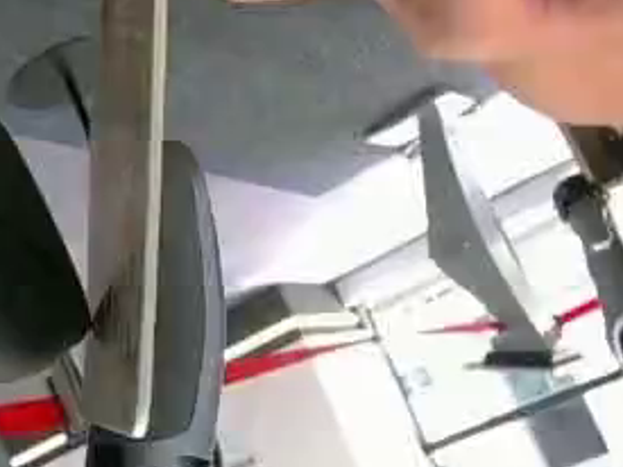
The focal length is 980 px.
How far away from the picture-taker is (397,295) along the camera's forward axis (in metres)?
5.948

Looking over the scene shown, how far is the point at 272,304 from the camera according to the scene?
208.43 inches

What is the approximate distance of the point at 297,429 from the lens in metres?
5.144

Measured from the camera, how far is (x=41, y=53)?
215.3 centimetres

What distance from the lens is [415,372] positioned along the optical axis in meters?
5.915

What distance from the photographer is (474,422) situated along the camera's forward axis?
5740 mm

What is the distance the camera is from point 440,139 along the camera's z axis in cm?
356.1

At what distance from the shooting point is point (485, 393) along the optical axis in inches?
226.62

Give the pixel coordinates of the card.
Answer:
[132, 112]
